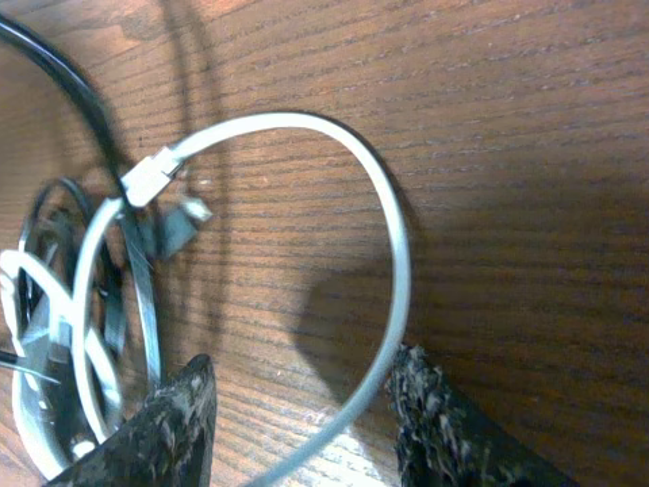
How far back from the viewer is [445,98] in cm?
9.6

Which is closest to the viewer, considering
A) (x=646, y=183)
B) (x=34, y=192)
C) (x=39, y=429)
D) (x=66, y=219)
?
(x=646, y=183)

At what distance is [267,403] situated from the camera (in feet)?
0.39

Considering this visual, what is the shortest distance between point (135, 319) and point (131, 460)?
10.0 centimetres

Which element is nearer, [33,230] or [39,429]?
[39,429]

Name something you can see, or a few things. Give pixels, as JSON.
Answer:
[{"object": "white cable", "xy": [395, 233]}]

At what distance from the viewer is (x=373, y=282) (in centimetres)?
10.4

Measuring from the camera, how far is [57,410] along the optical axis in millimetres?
144

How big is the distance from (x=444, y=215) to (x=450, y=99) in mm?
25

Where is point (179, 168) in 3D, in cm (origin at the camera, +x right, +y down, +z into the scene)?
(-4.8, -2.5, 14.1)

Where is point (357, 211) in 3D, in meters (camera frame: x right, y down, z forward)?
(0.008, -0.008, 0.106)

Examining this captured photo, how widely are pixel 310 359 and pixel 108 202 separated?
0.10 meters

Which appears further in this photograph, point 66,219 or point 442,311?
point 66,219

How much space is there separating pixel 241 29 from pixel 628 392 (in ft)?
0.42

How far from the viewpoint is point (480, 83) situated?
9.2 centimetres

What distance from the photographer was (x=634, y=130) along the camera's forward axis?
0.08 metres

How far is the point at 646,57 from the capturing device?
0.08 metres

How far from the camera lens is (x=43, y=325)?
0.15 m
